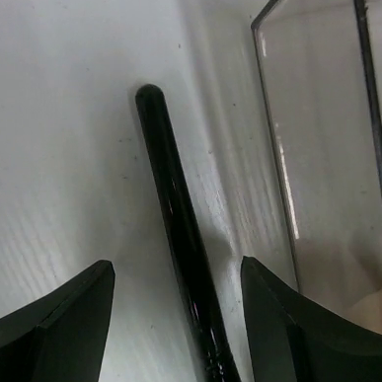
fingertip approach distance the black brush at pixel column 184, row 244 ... 0.3 inches
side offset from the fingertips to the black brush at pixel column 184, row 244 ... 0.1 inches right
